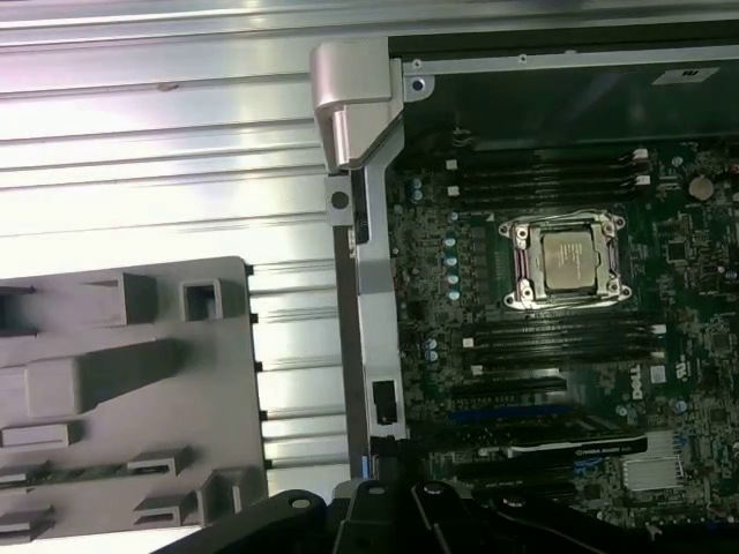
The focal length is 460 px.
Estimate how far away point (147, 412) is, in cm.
36.1
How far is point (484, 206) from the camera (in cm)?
36.0
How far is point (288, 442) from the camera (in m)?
0.370
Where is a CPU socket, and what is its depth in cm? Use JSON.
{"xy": [566, 254], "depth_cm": 35.4}
